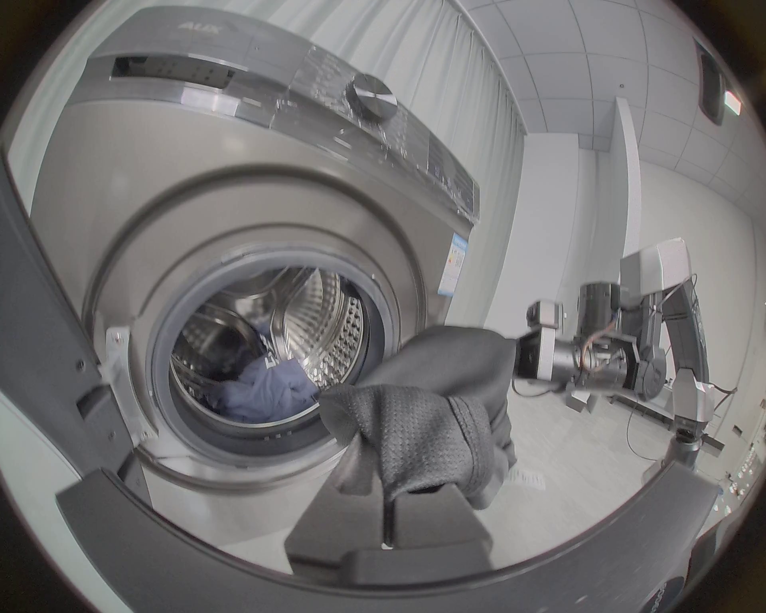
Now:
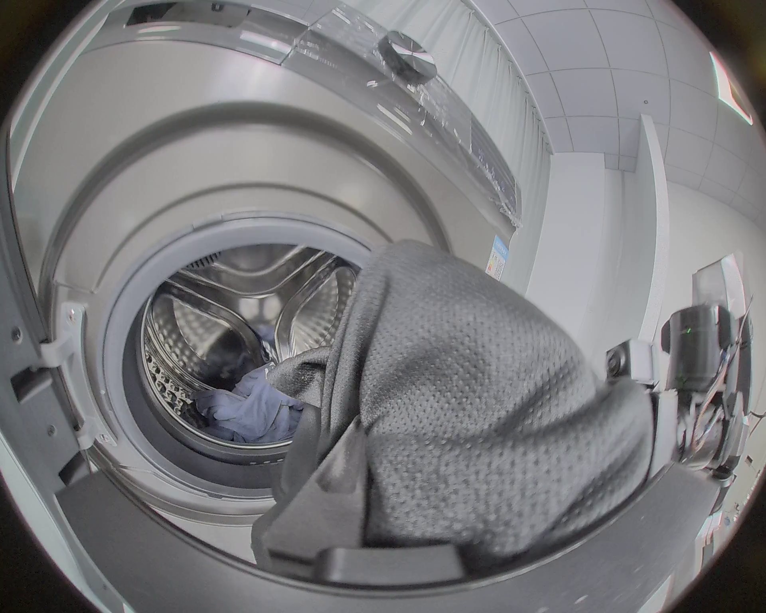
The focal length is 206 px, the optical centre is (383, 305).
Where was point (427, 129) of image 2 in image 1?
[390, 162]
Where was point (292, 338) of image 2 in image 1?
[285, 330]
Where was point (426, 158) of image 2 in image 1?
[388, 185]
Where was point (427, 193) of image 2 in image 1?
[390, 212]
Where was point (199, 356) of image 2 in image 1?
[201, 355]
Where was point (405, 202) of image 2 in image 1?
[373, 222]
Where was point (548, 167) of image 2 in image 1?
[522, 148]
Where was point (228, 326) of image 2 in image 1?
[224, 324]
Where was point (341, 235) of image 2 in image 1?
[326, 256]
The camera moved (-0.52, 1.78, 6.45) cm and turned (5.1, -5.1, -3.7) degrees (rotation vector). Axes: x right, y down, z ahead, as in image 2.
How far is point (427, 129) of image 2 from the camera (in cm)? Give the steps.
In image 1: (390, 162)
Lens distortion: too large to triangulate
Depth by eye ≈ 15.2 cm
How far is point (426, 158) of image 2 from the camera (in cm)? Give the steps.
In image 1: (388, 185)
Lens distortion: too large to triangulate
Depth by eye ≈ 16.4 cm
